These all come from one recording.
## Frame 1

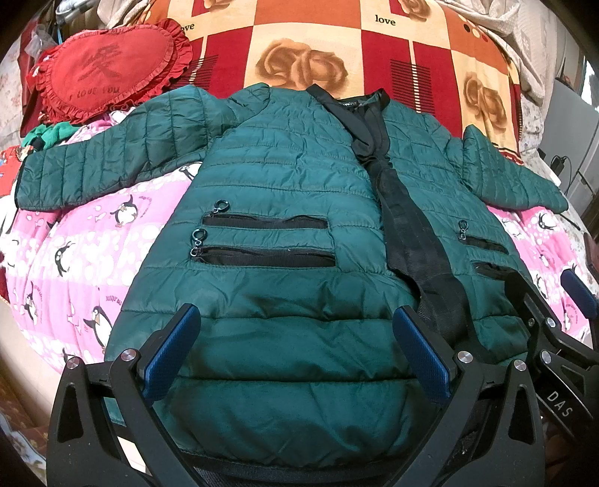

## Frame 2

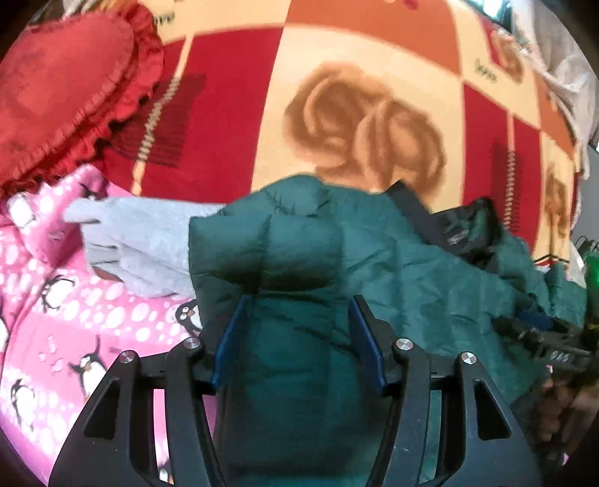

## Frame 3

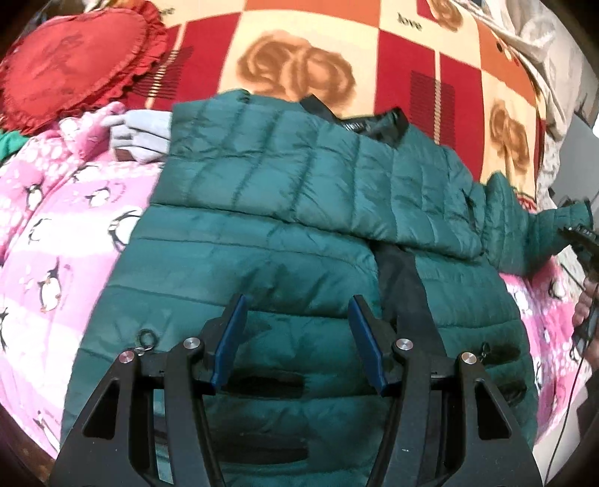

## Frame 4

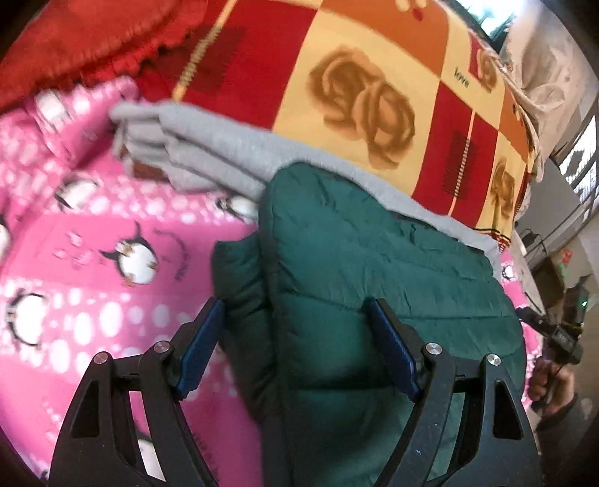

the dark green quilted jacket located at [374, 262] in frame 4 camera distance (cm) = 15.5
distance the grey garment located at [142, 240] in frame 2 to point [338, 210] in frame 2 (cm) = 16.1
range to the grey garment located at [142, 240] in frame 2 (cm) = 15.1
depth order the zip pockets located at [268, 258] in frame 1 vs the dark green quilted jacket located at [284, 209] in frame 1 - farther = dark green quilted jacket
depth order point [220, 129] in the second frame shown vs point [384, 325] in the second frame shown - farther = point [220, 129] in the second frame shown
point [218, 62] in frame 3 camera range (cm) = 29.7
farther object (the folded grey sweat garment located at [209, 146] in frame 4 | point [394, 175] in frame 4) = point [394, 175] in frame 4
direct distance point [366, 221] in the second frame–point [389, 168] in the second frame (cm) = 9.4
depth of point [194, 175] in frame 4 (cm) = 20.2
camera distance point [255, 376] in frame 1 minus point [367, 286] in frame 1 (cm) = -4.9
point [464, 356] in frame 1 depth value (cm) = 6.4
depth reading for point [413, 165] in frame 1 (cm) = 32.7
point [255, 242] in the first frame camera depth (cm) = 18.3
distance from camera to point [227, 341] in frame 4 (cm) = 11.9
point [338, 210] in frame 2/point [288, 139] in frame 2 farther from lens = point [288, 139] in frame 2
